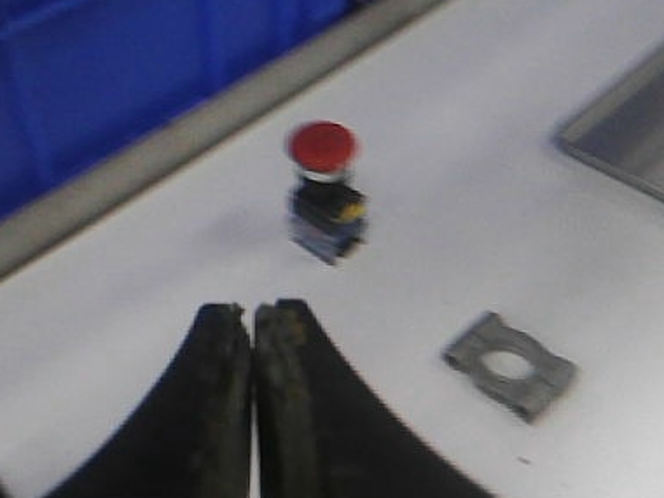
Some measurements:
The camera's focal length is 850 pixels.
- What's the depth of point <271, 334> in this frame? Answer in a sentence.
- Its depth is about 11.0 cm.
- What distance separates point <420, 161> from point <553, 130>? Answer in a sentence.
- That's roughly 9.5 cm.
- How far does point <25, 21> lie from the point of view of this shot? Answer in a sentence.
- It's roughly 41.3 cm from the lens.
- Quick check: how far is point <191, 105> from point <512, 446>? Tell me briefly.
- Somewhere around 29.2 cm.
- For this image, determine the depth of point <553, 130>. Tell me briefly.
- 59.0 cm or so.
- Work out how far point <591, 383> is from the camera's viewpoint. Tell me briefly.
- Looks like 44.9 cm.
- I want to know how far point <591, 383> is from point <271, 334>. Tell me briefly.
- Around 36.9 cm, point to point.
